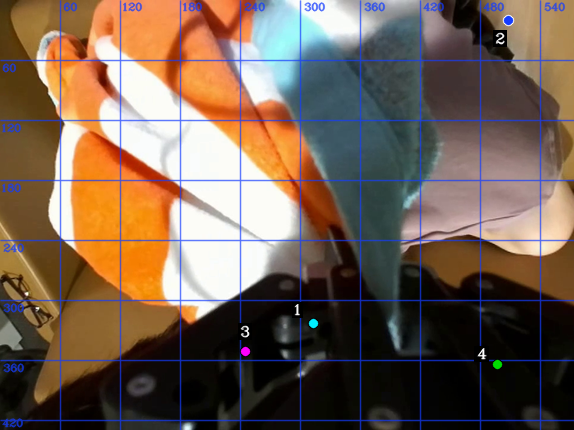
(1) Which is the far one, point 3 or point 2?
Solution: Point 2
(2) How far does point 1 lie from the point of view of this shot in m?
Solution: About 0.122 m
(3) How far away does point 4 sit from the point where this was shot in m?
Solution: About 0.084 m
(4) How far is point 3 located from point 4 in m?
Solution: About 0.054 m
